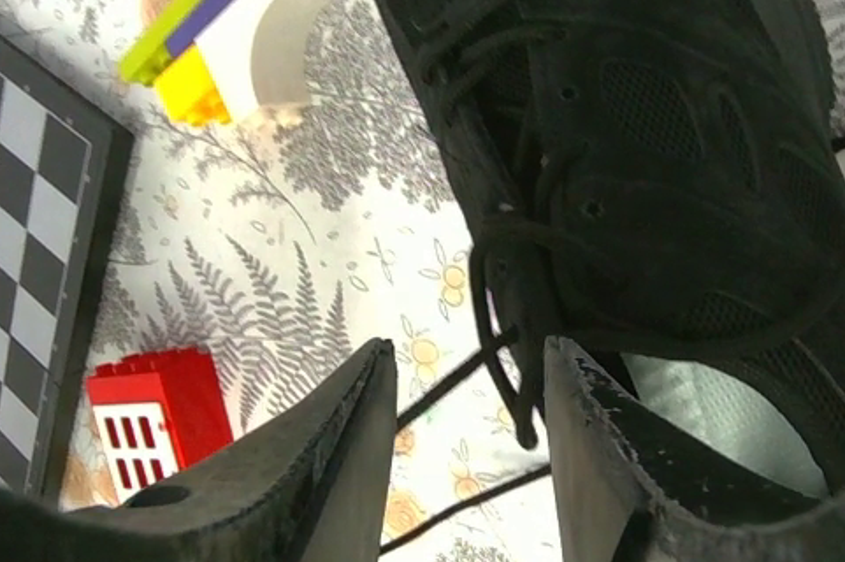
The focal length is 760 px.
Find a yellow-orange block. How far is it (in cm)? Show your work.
Location: (183, 83)
Edges: (173, 61), (202, 123)
Size in the image = √((202 − 173)² + (123 − 61)²) = 68 px
Real size ≈ 2.7 cm
Depth = focal length × real size / size in the image = 760 × 2.7 / 68 = 30.2 cm
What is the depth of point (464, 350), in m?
0.30
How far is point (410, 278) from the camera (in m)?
0.31
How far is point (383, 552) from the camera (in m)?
0.35
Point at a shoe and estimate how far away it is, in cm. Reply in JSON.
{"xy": [598, 11], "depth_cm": 17.7}
